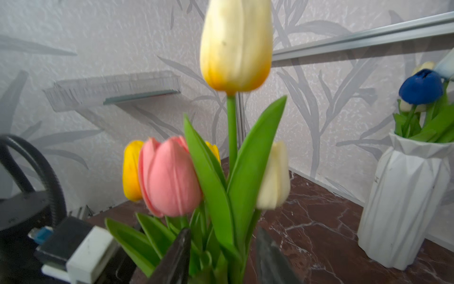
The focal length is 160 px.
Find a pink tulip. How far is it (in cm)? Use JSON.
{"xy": [168, 176], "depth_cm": 8.2}
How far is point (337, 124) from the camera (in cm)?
46.9
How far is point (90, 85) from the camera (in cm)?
51.3
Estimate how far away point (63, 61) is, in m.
0.480
